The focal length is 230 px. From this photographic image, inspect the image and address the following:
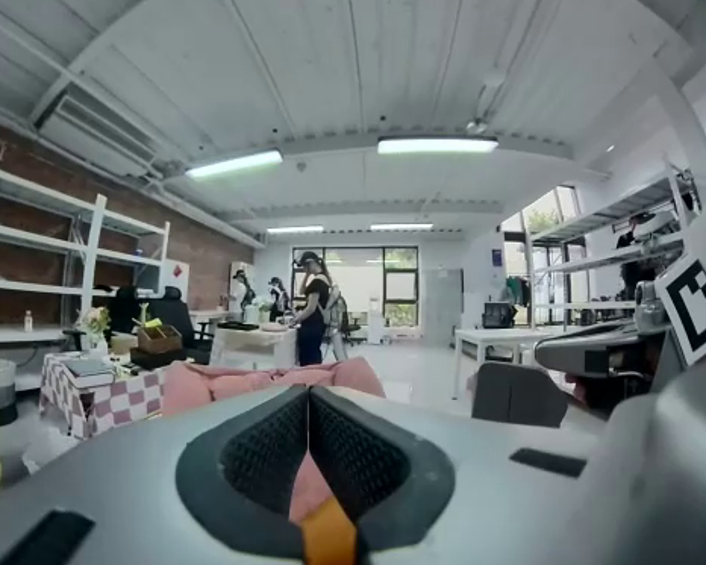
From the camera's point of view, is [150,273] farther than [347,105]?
Yes

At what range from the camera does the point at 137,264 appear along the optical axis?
2.171 metres

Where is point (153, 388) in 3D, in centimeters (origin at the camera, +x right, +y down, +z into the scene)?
(-92.6, 53.7, 78.6)

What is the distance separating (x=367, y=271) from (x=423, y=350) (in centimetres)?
212.1

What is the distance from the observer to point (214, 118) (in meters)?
1.708

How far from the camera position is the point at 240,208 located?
160.17 inches

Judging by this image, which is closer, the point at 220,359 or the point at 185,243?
the point at 220,359

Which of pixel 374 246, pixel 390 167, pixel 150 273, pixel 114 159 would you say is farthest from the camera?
pixel 374 246

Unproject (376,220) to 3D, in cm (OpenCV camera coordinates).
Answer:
(50.6, -127.9, 469.6)

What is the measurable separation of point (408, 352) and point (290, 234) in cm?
367.4

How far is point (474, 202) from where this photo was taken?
13.265 feet

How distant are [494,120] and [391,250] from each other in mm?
3536

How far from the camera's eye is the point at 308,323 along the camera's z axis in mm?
2068

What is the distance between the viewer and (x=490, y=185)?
11.074ft

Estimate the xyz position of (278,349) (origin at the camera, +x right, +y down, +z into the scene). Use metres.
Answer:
(-0.550, 0.510, 1.621)

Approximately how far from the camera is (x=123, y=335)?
96.8 cm

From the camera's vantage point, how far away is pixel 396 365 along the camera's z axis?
3.852 meters

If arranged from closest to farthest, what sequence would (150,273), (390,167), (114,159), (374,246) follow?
(114,159), (150,273), (390,167), (374,246)

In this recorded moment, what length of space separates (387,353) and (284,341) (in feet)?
10.750

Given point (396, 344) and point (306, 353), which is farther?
point (396, 344)

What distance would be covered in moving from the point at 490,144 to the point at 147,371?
3085mm

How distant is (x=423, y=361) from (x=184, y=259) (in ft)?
15.185

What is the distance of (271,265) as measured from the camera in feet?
17.065
